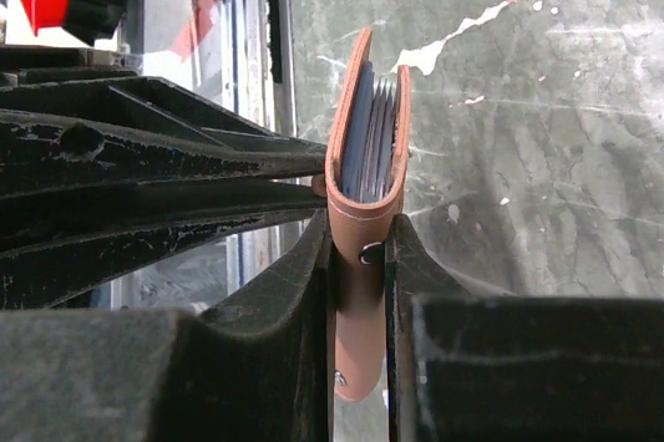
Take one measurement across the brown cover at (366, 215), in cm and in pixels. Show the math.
True span ≈ 1.5 cm
Opposite edges: (328, 211), (393, 218)
Span in the image = √((393 - 328)² + (218 - 211)²) = 65 px
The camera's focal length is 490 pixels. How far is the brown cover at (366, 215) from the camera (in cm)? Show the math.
Depth = focal length × true span / span in the image = 490 × 1.5 / 65 = 11.3 cm
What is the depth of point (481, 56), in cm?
22.1
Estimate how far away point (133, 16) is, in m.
0.797
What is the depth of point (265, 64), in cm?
39.0
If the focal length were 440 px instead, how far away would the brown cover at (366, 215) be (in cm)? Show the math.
Depth = focal length × true span / span in the image = 440 × 1.5 / 65 = 10.2 cm
